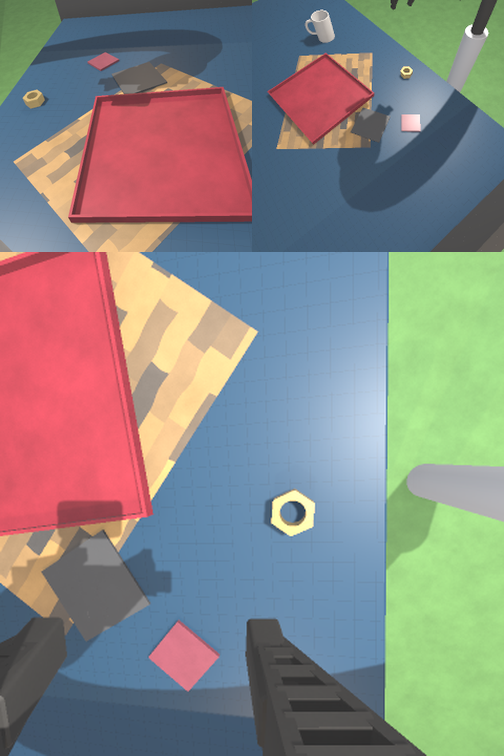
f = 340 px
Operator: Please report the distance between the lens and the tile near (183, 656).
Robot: 37.5 cm.
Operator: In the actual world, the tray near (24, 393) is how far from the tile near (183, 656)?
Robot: 34.4 cm.
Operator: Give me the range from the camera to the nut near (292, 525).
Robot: 33.0 cm.
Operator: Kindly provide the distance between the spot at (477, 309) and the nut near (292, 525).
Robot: 91.8 cm.
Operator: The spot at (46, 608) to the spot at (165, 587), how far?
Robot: 16.1 cm.
